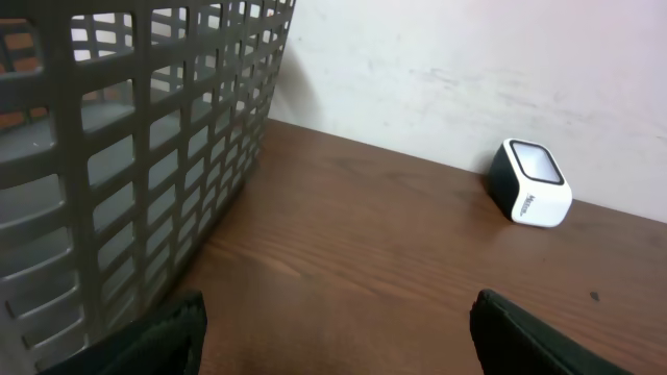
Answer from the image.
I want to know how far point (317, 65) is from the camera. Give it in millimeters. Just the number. 570
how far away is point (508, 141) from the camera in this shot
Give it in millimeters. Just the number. 534
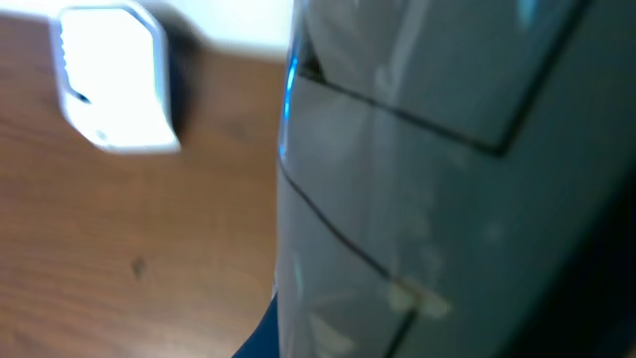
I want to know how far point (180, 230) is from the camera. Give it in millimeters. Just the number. 342
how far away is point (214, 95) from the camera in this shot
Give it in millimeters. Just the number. 384
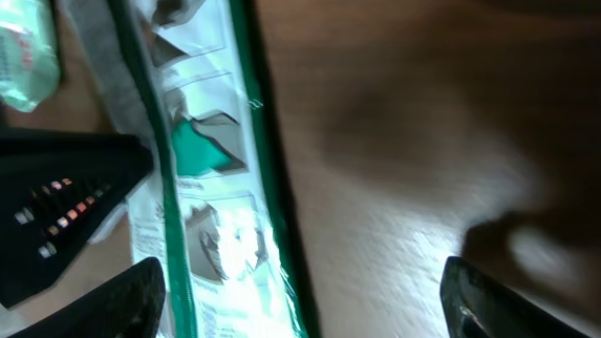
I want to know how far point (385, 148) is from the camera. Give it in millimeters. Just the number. 107
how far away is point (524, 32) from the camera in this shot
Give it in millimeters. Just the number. 78
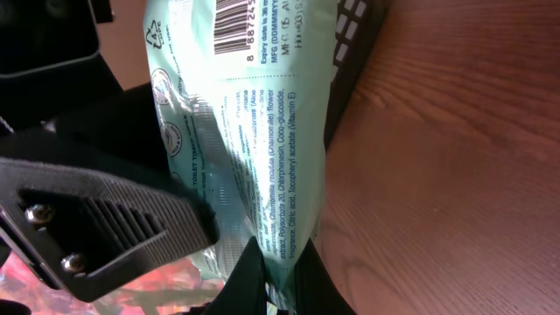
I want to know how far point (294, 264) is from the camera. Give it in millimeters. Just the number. 75
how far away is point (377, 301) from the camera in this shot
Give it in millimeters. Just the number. 332
